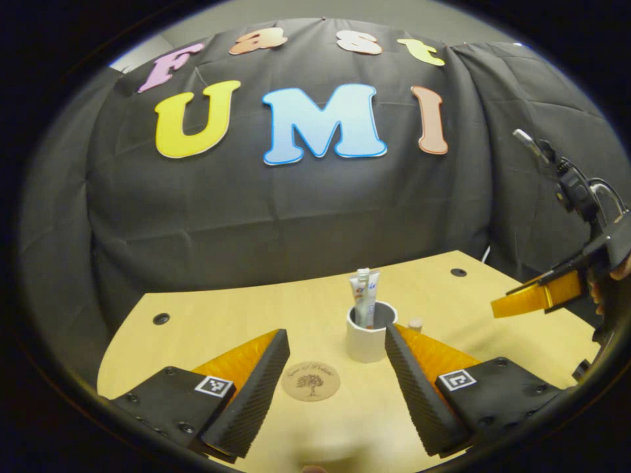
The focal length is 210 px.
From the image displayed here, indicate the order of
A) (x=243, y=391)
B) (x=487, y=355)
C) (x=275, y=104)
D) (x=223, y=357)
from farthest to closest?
(x=275, y=104) > (x=487, y=355) > (x=223, y=357) > (x=243, y=391)

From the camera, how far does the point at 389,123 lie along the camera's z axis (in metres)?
0.580

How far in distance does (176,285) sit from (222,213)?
344mm

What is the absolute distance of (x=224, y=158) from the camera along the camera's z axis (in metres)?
0.572

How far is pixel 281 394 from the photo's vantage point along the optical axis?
257 millimetres

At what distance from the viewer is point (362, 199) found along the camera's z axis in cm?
64.4

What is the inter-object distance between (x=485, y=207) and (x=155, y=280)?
4.427ft

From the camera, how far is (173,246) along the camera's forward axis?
0.582 meters

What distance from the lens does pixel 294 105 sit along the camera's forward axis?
1.812 feet

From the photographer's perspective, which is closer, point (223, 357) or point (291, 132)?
point (223, 357)

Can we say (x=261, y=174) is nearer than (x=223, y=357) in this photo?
No

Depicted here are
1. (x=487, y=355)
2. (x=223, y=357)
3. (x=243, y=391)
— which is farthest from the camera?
(x=487, y=355)

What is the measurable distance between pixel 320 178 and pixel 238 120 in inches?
14.16

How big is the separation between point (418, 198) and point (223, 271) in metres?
0.711

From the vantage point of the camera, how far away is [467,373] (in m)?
0.052

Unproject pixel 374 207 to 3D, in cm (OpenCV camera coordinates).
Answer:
(19.0, -10.8, 65.1)

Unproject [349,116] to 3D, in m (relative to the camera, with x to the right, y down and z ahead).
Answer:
(0.101, -0.443, 0.572)

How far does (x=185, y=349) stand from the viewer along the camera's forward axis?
0.343 metres

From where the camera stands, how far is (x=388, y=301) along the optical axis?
1.702 feet

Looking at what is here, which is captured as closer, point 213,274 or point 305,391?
point 305,391

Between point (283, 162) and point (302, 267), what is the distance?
0.377m

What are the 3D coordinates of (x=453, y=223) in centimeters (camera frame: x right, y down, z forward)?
(53.0, -6.1, 68.2)

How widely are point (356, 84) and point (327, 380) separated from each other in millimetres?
923
